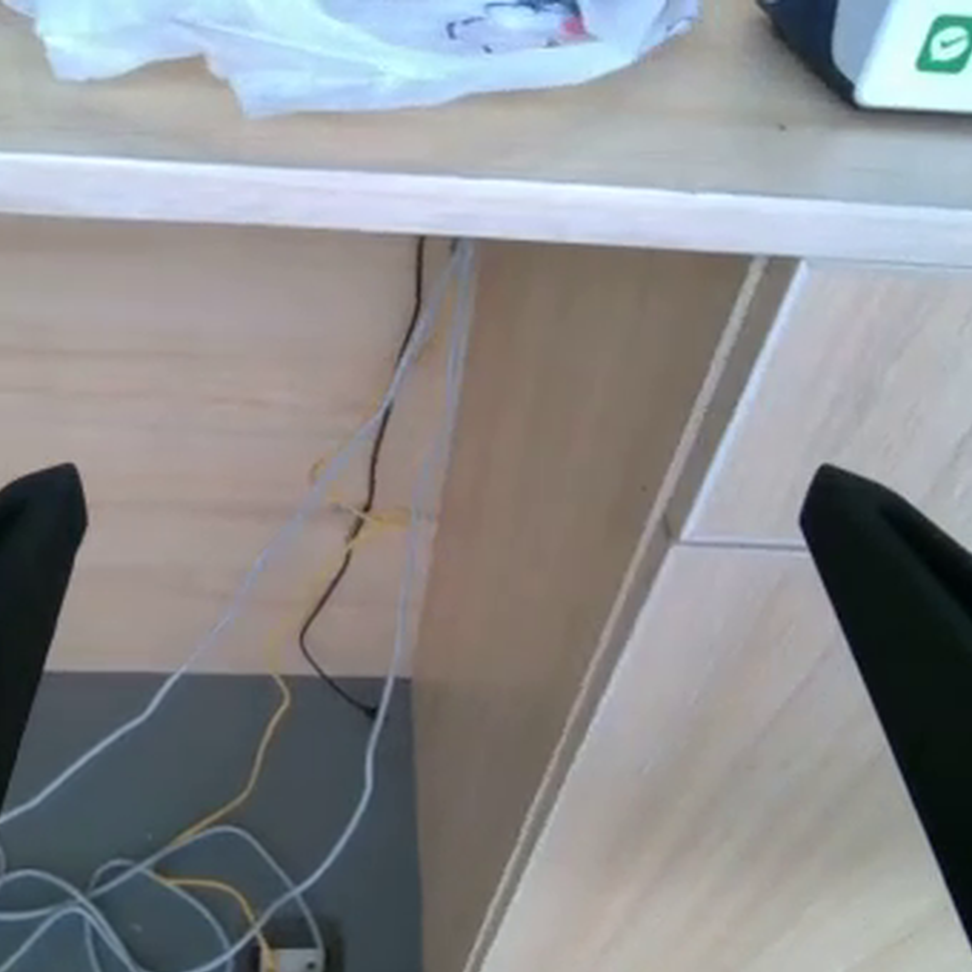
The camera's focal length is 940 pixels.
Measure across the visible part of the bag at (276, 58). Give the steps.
Physical span ≈ 18.1 cm
Endpoints: (50, 58), (636, 58)
Span in the image = 636 − 50 = 586 px
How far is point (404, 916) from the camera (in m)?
1.075
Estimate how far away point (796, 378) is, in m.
0.319
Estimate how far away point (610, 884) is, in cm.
62.4
